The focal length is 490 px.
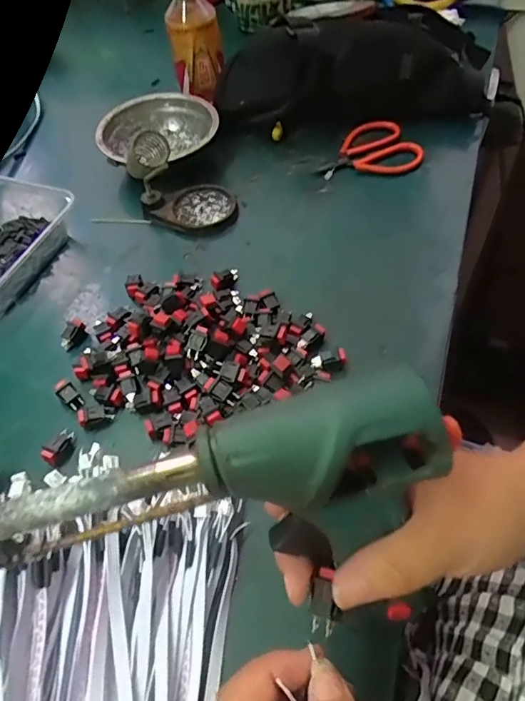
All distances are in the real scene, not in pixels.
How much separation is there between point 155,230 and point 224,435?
0.35m

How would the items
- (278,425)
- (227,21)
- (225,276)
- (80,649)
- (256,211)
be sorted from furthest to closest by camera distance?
(227,21) → (256,211) → (225,276) → (80,649) → (278,425)

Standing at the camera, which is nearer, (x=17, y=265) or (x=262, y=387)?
(x=262, y=387)

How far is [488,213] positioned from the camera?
0.82m

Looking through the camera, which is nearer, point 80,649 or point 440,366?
point 80,649

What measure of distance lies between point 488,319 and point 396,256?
61.1 cm

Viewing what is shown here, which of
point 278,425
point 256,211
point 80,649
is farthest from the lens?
point 256,211

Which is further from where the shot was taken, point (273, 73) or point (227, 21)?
point (227, 21)

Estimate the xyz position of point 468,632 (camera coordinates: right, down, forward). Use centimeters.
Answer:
(11.4, 15.6, 27.3)

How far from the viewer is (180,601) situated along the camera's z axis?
27.9cm

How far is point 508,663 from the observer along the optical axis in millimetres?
243

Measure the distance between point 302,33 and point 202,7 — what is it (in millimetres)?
129

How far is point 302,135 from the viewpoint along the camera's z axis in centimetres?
53.7

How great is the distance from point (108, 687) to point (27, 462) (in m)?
0.16

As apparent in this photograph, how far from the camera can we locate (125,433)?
0.36 meters

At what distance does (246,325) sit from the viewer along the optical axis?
39.2 cm

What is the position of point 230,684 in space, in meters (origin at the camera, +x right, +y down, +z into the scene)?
(-0.012, 0.131, 0.194)

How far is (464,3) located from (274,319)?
50.9 cm

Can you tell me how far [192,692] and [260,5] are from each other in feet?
2.41

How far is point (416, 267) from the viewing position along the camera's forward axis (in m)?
0.43

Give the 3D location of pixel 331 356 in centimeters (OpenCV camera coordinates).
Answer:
(5.1, 0.5, 36.9)

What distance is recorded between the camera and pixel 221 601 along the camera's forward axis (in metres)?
0.28

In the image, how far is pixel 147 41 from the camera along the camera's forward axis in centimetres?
70.5
